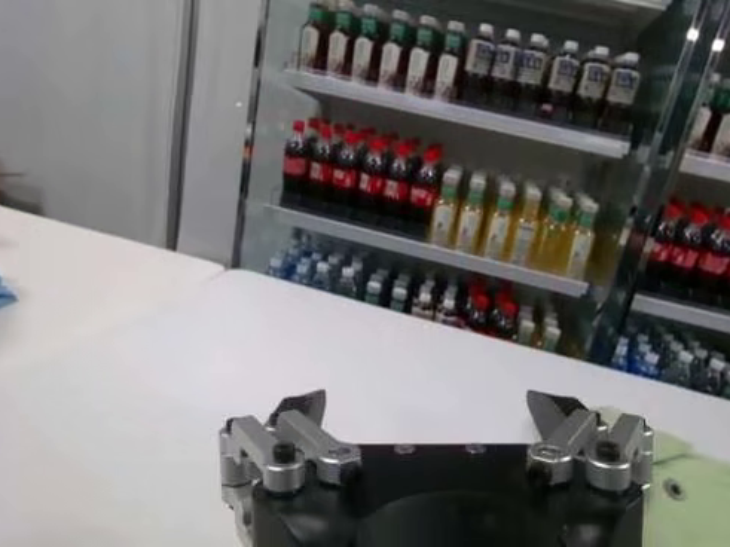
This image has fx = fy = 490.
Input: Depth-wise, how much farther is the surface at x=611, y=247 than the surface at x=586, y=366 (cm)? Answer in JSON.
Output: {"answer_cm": 55.8}
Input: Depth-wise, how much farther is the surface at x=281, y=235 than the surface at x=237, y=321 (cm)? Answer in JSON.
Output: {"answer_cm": 107.9}
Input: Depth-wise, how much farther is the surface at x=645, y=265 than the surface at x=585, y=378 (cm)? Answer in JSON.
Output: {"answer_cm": 54.8}
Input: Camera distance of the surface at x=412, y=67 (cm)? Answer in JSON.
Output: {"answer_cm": 121.5}
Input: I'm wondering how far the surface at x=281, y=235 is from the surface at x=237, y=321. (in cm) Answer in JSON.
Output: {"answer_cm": 110.1}
